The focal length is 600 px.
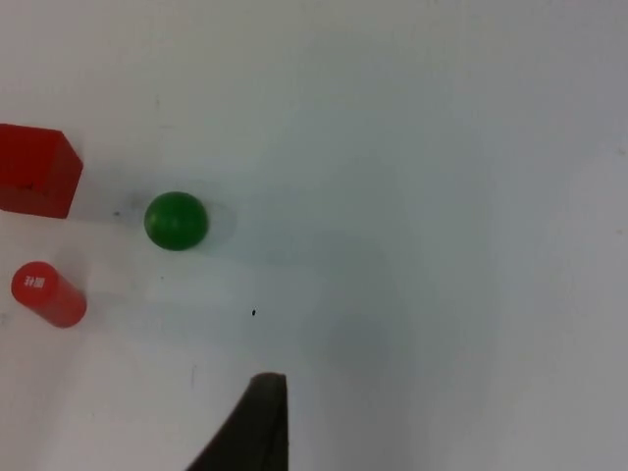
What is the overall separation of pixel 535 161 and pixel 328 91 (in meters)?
0.178

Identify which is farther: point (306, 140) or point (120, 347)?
point (306, 140)

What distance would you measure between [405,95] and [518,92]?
0.097m

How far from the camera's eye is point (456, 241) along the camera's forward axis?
17.93 inches

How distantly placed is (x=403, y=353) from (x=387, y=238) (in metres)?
0.089

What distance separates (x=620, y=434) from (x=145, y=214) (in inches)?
14.05

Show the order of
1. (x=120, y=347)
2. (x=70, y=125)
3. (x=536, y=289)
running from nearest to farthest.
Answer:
(x=120, y=347)
(x=536, y=289)
(x=70, y=125)

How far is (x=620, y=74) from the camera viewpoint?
1.721ft

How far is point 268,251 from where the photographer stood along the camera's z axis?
44.5 cm

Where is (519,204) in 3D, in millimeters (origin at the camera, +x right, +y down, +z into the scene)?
(161, -37, 470)

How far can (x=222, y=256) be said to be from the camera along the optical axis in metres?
0.442

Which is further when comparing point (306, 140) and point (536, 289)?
point (306, 140)

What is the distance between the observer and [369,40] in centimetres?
52.7

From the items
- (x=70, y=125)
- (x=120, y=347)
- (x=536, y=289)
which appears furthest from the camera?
(x=70, y=125)

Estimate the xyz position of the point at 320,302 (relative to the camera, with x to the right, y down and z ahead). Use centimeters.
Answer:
(0.5, 3.6, 43.2)

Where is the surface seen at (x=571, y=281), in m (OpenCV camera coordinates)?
(0.192, 0.021, 0.447)

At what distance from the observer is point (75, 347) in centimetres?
41.2

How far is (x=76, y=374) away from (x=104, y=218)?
0.382 feet

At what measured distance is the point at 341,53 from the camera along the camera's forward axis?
1.706ft

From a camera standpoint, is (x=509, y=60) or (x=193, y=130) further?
(x=509, y=60)

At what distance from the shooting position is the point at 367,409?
404 millimetres

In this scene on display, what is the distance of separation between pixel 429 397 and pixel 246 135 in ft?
0.807

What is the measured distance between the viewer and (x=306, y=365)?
0.414 m
